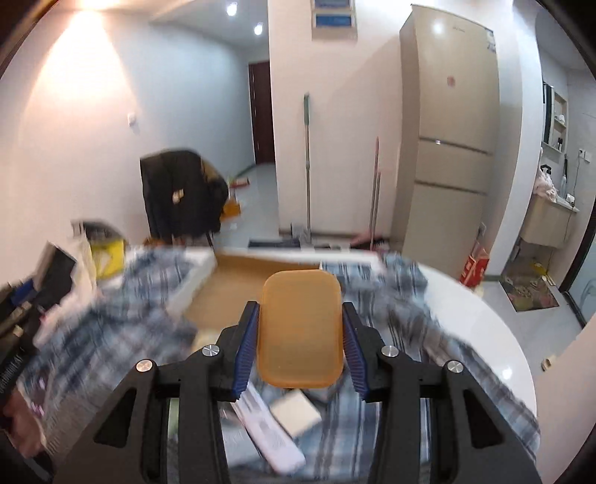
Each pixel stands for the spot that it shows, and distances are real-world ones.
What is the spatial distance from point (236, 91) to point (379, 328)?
4.170 metres

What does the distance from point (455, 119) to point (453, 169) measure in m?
0.285

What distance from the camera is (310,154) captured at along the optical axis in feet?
5.265

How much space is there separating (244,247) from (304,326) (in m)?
1.863

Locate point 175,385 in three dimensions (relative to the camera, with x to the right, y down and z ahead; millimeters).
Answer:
(-42, 47, 61)

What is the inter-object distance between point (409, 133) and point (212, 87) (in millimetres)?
2799

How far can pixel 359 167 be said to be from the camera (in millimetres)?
1577

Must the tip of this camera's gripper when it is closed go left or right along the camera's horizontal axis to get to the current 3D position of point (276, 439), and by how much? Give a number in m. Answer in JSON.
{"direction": "left", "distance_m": 0.025}

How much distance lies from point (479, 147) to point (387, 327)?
1215 mm

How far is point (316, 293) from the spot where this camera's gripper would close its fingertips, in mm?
19

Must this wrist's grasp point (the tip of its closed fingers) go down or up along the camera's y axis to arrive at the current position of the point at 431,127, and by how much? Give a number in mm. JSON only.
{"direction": "up", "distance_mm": 662}

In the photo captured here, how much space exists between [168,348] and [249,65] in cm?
477.7

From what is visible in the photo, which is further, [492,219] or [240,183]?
[240,183]

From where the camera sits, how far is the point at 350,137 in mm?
1476

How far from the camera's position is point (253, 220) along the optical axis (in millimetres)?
2336

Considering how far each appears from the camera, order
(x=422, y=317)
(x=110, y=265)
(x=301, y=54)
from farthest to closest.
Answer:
1. (x=301, y=54)
2. (x=110, y=265)
3. (x=422, y=317)

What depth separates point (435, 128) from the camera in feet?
2.979

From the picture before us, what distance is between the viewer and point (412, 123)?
3.454 ft

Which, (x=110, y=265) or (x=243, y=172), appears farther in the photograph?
(x=243, y=172)

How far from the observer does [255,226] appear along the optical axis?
7.253 ft

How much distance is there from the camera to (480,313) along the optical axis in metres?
0.343

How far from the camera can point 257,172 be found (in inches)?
154.02

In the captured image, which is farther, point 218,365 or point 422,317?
point 422,317

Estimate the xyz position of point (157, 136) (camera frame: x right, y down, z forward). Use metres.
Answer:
(-1.413, -1.129, 1.792)

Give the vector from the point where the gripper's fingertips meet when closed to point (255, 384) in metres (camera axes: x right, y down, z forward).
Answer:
(-0.059, 0.155, 0.149)

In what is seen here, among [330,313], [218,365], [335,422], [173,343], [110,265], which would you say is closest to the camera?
[218,365]

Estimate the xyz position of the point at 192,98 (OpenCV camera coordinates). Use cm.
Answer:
(-129.1, -185.3, 216.2)
